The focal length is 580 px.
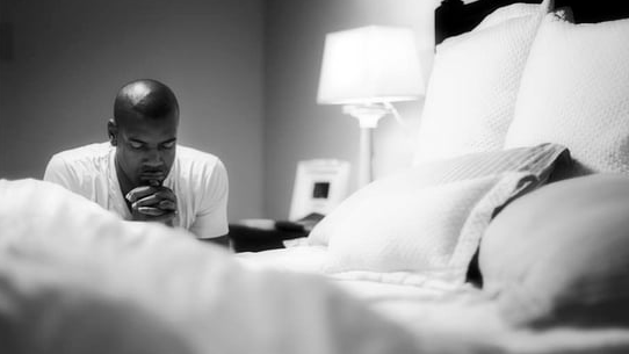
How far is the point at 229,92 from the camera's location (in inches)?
115

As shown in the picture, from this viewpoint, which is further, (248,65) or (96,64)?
(248,65)

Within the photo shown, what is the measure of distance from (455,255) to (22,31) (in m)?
2.12

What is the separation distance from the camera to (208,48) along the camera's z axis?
112 inches

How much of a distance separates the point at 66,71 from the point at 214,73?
0.71 metres

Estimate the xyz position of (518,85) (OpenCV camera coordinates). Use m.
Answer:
(0.47, -0.21, 1.33)

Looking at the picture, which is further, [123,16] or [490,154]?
[123,16]

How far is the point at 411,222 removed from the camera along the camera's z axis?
89 centimetres

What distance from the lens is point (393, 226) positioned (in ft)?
2.96

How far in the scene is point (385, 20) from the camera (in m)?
2.38

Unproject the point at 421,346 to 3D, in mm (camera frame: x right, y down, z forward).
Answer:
(89, 140, 479)

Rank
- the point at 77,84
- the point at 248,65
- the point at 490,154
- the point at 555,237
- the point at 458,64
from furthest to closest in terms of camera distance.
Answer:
the point at 248,65 > the point at 77,84 > the point at 458,64 > the point at 490,154 > the point at 555,237

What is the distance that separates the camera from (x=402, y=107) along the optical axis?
2287 millimetres

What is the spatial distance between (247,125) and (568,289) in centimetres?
248

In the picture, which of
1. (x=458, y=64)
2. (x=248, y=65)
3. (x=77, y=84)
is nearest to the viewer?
(x=458, y=64)

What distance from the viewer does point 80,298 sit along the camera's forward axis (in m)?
0.37

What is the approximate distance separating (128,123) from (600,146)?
3.96 ft

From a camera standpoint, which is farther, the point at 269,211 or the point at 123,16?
the point at 269,211

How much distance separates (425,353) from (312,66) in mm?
2374

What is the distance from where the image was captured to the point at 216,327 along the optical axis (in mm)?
390

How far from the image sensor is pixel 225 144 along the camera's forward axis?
114 inches

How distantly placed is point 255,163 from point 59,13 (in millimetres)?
1153

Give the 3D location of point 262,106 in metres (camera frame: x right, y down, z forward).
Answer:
(-0.27, -0.37, 3.03)
